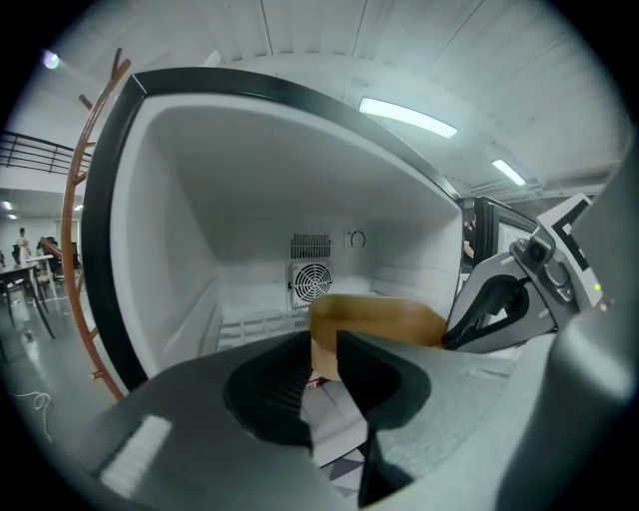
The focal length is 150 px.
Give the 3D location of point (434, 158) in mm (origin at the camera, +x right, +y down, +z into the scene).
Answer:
(2190, -1920, 2186)

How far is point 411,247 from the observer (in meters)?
0.29

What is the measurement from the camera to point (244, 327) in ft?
0.68

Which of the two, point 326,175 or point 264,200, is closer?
point 326,175

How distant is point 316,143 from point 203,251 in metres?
0.15

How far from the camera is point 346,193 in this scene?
16.1cm

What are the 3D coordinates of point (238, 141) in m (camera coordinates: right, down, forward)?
(-0.046, -0.064, 0.064)

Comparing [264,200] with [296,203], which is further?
[296,203]

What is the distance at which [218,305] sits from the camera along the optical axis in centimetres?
19.5

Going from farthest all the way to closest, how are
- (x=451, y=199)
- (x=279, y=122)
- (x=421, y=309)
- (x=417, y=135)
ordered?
1. (x=417, y=135)
2. (x=451, y=199)
3. (x=421, y=309)
4. (x=279, y=122)

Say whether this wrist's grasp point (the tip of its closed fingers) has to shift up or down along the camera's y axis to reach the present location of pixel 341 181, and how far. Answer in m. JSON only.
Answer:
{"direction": "up", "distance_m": 0.123}

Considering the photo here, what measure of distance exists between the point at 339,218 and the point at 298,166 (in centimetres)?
23.2

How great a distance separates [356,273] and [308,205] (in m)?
0.22

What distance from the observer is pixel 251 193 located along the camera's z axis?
147 millimetres

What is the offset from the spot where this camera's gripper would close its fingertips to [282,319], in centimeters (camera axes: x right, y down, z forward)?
(-7.8, 5.9, 14.1)

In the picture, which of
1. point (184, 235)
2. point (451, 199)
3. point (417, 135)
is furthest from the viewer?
point (417, 135)

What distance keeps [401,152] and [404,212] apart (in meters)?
0.16

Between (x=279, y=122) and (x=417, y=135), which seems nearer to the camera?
(x=279, y=122)

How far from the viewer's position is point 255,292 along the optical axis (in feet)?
0.83

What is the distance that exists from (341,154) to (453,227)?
252 mm

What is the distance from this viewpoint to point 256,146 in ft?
0.23

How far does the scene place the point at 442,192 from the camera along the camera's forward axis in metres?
0.15

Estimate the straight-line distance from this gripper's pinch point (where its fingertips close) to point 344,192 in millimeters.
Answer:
136

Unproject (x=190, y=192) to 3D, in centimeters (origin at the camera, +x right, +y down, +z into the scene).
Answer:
(-9.8, -4.9, 8.6)

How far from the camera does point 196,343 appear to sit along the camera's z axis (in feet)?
0.29

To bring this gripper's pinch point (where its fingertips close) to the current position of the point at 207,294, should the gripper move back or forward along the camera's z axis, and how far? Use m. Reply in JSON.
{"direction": "forward", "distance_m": 0.033}

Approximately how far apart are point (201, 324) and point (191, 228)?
8.7cm
